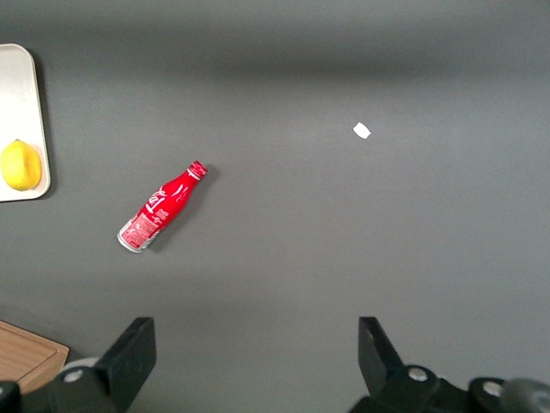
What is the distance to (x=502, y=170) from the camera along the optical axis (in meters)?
0.58

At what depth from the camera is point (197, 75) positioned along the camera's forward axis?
1.847ft

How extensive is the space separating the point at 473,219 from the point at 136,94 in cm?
58.3

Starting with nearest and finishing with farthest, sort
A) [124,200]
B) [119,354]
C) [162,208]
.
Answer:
[119,354]
[162,208]
[124,200]

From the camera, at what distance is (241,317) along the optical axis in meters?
0.62

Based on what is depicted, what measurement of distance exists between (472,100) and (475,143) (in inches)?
2.69

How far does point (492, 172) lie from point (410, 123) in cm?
15.6

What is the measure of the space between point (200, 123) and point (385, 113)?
29.6cm

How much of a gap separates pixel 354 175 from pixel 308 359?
12.99 inches

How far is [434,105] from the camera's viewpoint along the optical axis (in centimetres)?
56.7

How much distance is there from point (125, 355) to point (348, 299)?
21.15 inches

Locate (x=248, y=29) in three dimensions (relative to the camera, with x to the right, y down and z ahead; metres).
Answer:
(-0.041, -0.276, 0.554)

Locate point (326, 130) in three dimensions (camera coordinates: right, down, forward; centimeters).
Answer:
(8.3, -12.2, 57.4)

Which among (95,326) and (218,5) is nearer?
(218,5)

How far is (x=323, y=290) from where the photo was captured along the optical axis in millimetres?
610

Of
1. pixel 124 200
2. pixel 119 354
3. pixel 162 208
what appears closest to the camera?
pixel 119 354

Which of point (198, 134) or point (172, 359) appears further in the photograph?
point (172, 359)

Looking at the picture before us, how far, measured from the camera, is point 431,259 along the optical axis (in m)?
0.60

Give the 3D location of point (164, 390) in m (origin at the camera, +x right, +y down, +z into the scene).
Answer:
(-0.195, 0.325, 0.640)

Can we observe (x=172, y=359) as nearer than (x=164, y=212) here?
No

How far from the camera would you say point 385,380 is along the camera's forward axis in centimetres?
10.6

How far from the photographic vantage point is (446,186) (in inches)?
22.95

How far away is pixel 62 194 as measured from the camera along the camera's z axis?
58.7cm
